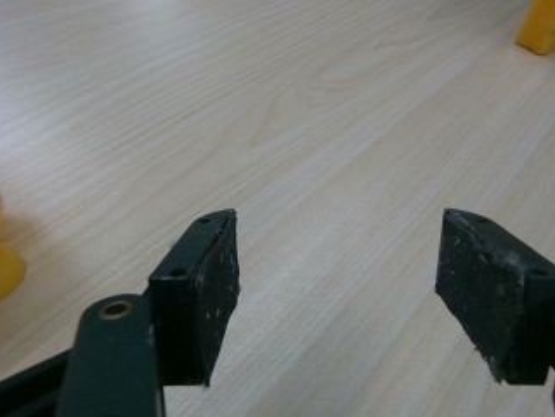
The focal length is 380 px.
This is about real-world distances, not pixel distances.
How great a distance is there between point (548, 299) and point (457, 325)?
11.1 cm

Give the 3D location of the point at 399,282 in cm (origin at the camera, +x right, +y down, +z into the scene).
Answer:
(5.9, 3.6, 17.8)

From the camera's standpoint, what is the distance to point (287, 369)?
0.154 meters

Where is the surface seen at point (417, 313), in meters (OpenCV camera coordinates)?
(0.064, 0.048, 0.168)

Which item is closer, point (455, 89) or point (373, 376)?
point (373, 376)

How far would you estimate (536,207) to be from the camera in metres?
0.206

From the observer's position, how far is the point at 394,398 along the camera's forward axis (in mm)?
146

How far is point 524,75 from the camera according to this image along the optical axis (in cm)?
29.5

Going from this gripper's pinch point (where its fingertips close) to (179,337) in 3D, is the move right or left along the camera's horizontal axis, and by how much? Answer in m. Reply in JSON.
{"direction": "left", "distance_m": 0.037}

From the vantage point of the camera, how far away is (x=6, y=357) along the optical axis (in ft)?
0.520

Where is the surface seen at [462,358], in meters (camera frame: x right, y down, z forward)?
(0.079, 0.064, 0.154)

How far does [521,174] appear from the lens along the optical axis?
0.224m

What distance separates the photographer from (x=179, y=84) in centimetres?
27.8

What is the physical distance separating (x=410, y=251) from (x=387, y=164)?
0.063 m

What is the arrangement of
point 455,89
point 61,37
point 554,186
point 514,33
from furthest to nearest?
point 514,33, point 61,37, point 455,89, point 554,186

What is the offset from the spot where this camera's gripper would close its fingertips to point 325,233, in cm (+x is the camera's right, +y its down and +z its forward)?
(0.6, 0.6, 8.4)

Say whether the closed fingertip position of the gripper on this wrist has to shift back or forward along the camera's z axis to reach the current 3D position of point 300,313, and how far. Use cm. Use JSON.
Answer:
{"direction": "forward", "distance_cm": 5.6}

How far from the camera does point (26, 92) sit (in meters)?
0.270

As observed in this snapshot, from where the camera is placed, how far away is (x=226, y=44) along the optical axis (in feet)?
1.033

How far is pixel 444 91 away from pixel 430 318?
0.621 ft

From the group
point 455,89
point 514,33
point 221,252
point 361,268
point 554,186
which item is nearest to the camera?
point 221,252

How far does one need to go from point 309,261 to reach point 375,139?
0.339 feet

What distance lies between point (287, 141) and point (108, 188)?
0.107m

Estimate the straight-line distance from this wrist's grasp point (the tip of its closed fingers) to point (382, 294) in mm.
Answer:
76

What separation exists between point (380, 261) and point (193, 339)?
132mm

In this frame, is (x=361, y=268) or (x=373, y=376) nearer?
(x=373, y=376)

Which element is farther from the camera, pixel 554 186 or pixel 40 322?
pixel 554 186
